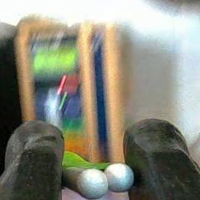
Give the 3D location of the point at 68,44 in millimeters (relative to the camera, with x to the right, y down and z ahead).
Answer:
(-43, -75, 457)

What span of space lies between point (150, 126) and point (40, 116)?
38.7cm

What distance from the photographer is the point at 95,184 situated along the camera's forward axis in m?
0.083

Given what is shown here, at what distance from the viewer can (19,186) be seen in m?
0.064

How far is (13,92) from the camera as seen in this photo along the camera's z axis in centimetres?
47.2

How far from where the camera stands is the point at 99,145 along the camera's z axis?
0.463 m

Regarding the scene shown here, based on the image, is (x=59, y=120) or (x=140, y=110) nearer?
(x=59, y=120)

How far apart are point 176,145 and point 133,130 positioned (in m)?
0.015

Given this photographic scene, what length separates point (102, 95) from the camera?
46.1 cm

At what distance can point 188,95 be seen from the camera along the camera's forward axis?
0.608m

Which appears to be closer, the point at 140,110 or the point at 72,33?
the point at 72,33

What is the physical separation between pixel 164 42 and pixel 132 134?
53.8 centimetres

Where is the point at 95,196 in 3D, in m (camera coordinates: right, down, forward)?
(-0.001, 0.024, 0.083)

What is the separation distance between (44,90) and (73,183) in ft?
1.275

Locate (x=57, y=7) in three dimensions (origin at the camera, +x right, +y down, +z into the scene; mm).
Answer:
(-77, -167, 616)

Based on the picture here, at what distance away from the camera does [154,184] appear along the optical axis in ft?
0.227

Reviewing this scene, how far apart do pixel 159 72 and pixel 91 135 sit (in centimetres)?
21.2

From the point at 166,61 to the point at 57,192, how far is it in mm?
565

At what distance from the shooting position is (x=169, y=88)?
61.2 cm

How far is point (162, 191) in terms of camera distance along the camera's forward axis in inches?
2.62
